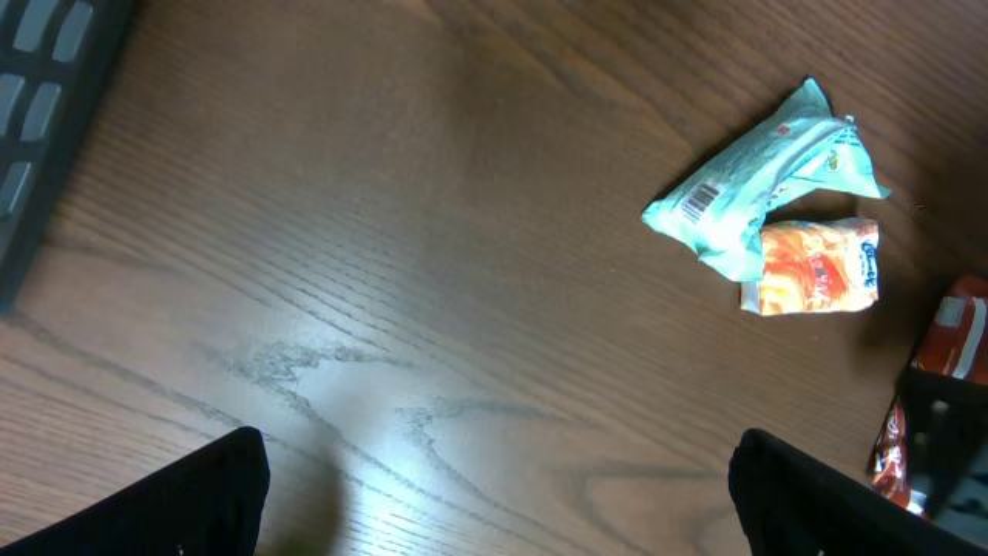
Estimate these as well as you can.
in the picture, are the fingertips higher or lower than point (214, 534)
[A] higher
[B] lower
[A] higher
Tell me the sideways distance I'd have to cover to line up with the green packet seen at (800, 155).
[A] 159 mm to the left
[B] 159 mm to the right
[B] 159 mm to the right
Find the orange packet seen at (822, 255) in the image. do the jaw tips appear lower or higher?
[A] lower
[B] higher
[A] lower
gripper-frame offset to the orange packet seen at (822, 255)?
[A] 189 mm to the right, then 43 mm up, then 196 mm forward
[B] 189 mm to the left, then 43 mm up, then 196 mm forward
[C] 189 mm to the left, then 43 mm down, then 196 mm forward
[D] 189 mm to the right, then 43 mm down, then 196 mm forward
[D] 189 mm to the right, then 43 mm down, then 196 mm forward
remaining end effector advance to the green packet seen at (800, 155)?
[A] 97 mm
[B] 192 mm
[B] 192 mm
